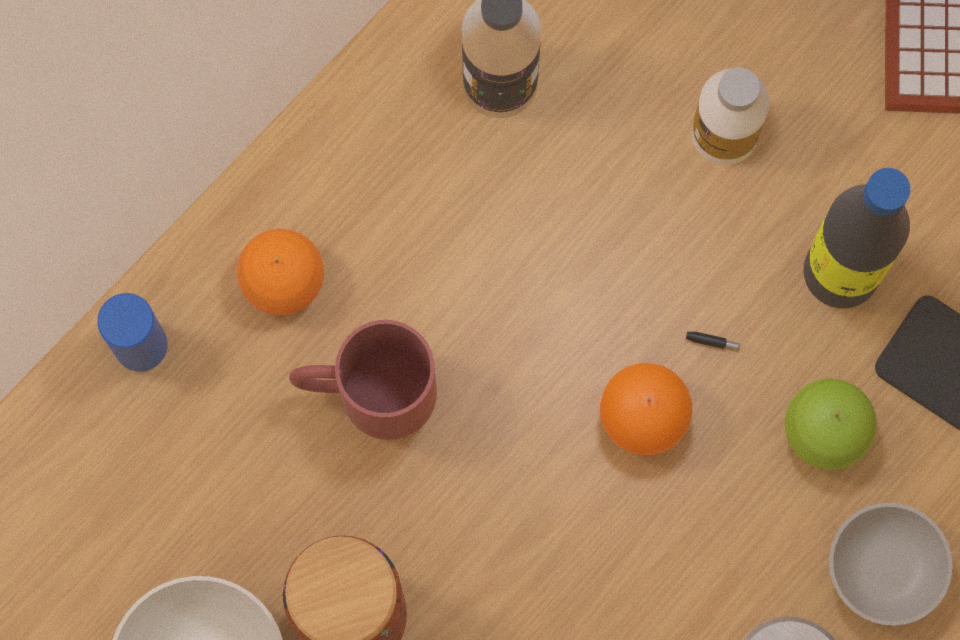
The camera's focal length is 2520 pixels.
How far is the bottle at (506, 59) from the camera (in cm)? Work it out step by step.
Actual size ~ 5.7 cm
Opposite edges: (462, 59), (538, 59)
Size in the image = 538 - 462 = 76 px
Depth = focal length * actual size / size in the image = 2520 * 5.7 / 76 = 189.0 cm
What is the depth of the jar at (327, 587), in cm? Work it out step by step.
Actual size ~ 8.2 cm
Opposite edges: (283, 587), (401, 587)
Size in the image = 401 - 283 = 118 px
Depth = focal length * actual size / size in the image = 2520 * 8.2 / 118 = 175.1 cm
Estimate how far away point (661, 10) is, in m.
2.00
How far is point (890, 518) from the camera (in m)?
1.90
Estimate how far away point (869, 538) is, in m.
1.90
